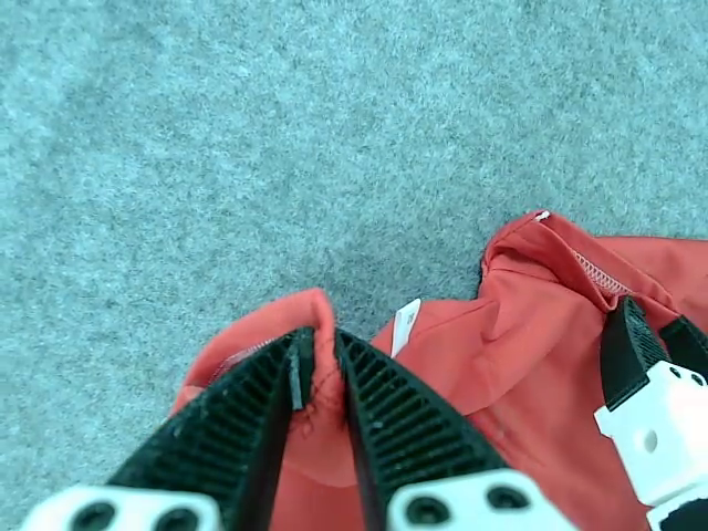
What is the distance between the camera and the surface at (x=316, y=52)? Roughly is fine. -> ~22 centimeters.
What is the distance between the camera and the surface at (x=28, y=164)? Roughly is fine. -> ~20 centimeters.
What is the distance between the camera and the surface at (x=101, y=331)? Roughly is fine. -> ~21 centimeters.
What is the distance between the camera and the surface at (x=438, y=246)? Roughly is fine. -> ~24 centimeters.
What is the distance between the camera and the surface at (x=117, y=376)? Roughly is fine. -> ~22 centimeters.
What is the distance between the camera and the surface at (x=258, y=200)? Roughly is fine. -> ~22 centimeters.
